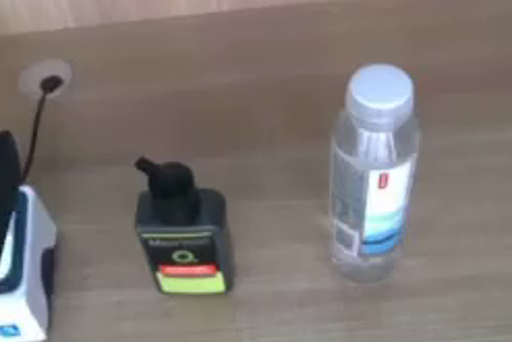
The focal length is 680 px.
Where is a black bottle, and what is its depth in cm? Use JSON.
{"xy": [179, 210], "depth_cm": 46.3}
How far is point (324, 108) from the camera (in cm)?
64.9
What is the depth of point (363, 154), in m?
0.42
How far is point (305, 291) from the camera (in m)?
0.55
